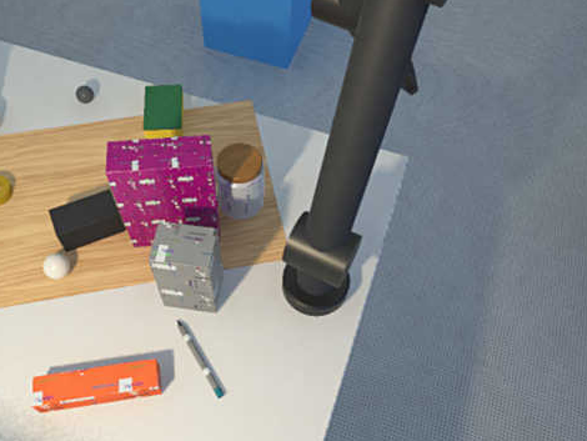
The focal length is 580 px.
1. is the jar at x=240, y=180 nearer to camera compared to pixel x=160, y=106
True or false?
True.
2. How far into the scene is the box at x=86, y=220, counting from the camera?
96.2 centimeters.
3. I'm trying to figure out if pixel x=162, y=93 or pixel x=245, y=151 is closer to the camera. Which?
Pixel x=245, y=151.
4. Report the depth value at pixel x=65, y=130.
113.6 centimeters.
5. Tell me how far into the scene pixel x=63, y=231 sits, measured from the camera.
94.8 centimeters.
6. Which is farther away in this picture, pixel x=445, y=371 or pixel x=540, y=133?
Pixel x=540, y=133.
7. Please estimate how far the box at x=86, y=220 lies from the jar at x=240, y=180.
27.0 centimeters.
